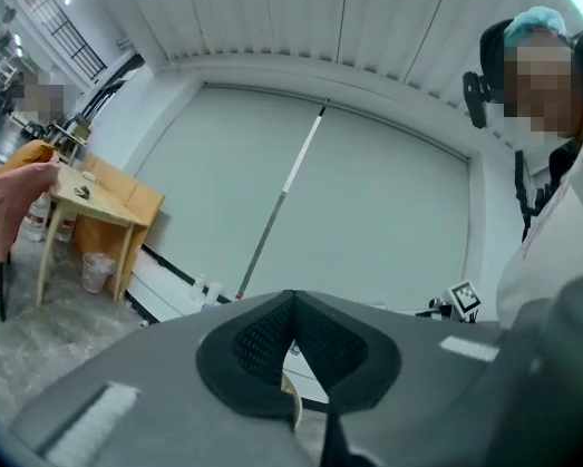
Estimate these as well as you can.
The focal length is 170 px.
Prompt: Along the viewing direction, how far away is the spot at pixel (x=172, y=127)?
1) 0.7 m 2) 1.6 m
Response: 2

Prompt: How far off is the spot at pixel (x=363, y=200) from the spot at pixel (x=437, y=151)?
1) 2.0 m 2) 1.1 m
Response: 2

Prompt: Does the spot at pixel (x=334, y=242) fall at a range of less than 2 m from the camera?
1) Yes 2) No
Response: 1

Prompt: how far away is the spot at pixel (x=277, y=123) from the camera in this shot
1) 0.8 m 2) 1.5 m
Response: 2

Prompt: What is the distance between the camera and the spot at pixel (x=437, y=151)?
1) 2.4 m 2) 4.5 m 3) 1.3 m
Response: 3

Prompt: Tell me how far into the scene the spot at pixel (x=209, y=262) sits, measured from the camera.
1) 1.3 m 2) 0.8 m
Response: 1

